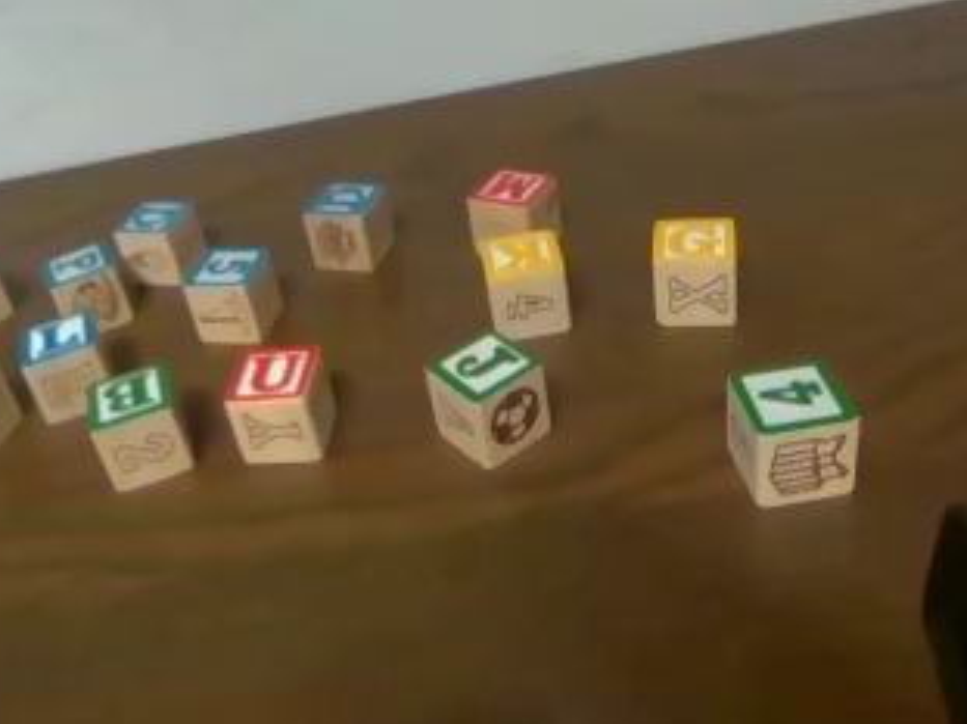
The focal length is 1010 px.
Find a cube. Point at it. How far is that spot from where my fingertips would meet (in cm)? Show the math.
Where the fingertips would meet: pixel (386, 623), depth ≈ 9.5 cm
Cube: pixel (794, 424), depth ≈ 29.5 cm
Forward = object depth - fingertip depth = 29.5 - 9.5 = 20.0 cm
Right of the fingertips ≈ 11.9 cm
Down from the fingertips ≈ 1.5 cm
Straight-line distance = √(forward² + right² + down²) = √(20.0² + 11.9² + 1.5²) = 23.3 cm
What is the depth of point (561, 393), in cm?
37.2
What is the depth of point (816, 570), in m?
0.286
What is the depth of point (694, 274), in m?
0.378
